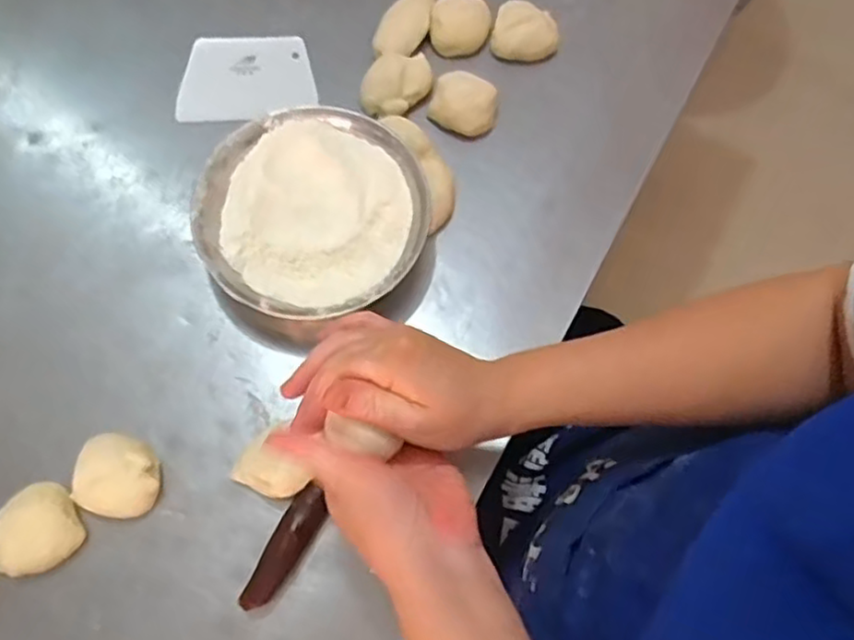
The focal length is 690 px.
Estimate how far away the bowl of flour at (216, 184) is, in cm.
59.9
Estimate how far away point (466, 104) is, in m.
0.62
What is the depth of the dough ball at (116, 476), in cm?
52.6
